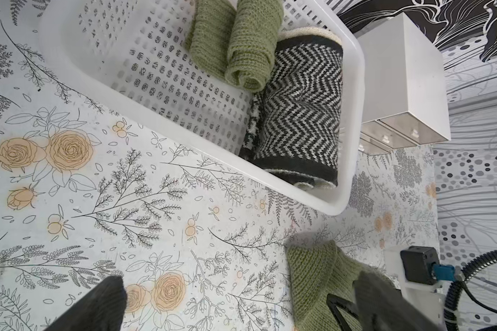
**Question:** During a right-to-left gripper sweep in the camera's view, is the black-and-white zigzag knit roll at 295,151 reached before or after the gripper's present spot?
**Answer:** before

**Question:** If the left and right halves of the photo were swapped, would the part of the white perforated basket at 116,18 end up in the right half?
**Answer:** yes

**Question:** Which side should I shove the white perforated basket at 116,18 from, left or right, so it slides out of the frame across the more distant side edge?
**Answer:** left

